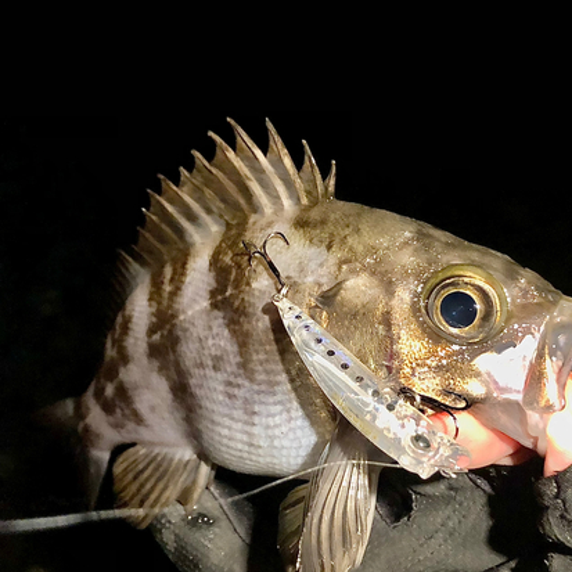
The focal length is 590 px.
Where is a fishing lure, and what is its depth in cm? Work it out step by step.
Position in the image: (363, 391)
Opposite edges: (244, 241), (443, 474)
Span in the image = sqrt((443 - 244)^2 + (474 - 241)^2) = 306 px
Actual span ≈ 6.8 cm
Distance = focal length * actual span / span in the image = 590 * 6.8 / 306 = 13.1 cm
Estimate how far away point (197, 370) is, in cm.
16.7
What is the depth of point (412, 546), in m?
0.183
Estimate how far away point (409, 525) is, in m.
0.187
